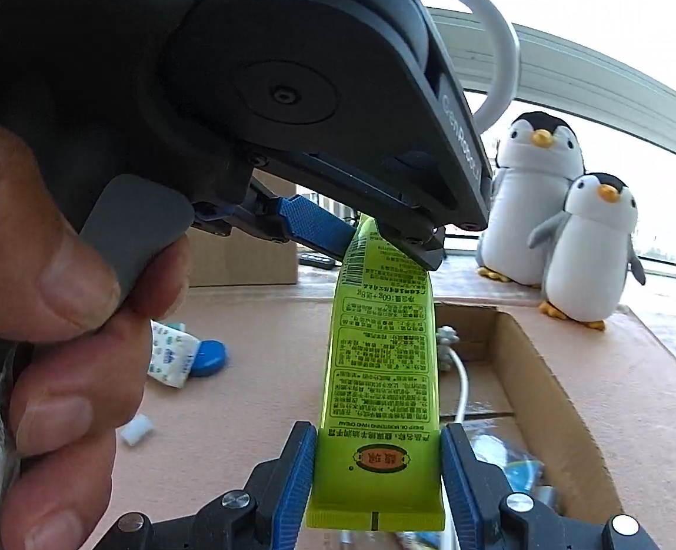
- the tube at 381,378 camera depth: 4.8 inches
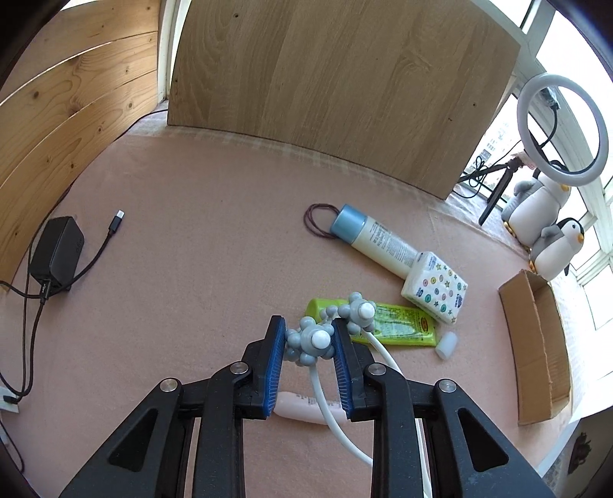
- the blue-capped bottle at 377,239 camera depth: 9.4 inches
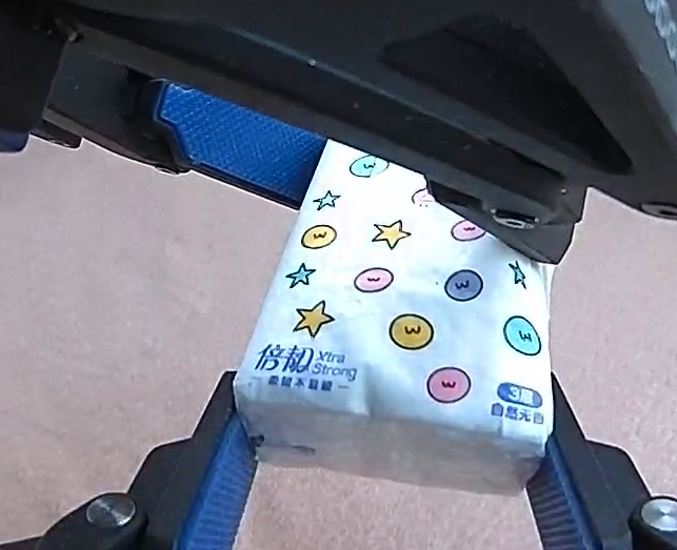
- the tissue pack at 404,344 camera depth: 4.0 inches
